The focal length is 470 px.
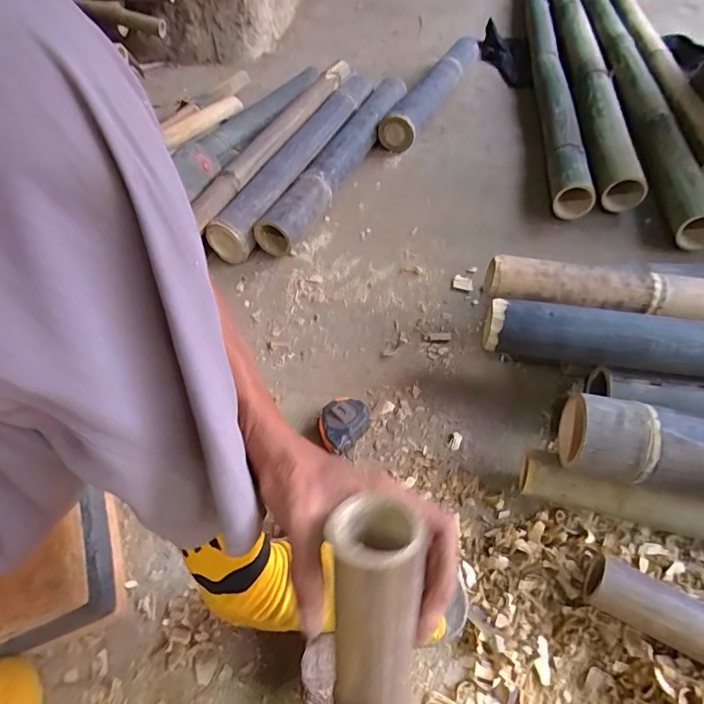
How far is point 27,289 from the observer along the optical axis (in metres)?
0.166

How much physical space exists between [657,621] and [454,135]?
86.1cm

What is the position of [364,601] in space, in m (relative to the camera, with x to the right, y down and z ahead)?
(0.006, 0.123, 0.232)

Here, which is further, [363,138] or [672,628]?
[363,138]

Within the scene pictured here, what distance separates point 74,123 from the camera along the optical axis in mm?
152

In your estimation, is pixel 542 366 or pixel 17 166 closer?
pixel 17 166

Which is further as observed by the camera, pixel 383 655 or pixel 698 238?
pixel 698 238

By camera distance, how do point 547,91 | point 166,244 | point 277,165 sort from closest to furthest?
point 166,244 < point 277,165 < point 547,91

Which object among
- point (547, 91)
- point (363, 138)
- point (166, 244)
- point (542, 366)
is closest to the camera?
point (166, 244)

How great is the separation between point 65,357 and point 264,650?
1.329 feet

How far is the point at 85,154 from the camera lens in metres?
0.156

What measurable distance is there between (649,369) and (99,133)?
55.0 centimetres

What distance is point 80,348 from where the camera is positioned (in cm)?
18.5

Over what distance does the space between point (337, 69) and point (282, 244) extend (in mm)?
534

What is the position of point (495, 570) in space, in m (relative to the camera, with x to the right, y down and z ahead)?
(0.147, 0.224, 0.484)

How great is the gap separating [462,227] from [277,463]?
0.676 m

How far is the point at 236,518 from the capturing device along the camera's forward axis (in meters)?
0.257

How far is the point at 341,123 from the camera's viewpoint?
39.59 inches

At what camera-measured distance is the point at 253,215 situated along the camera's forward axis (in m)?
0.792

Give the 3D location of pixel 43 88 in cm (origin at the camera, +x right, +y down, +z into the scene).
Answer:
(-9.5, -8.2, 14.6)

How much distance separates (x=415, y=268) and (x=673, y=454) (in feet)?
1.468

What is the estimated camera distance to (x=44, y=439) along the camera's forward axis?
234mm

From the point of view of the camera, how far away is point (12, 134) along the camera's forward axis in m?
0.144
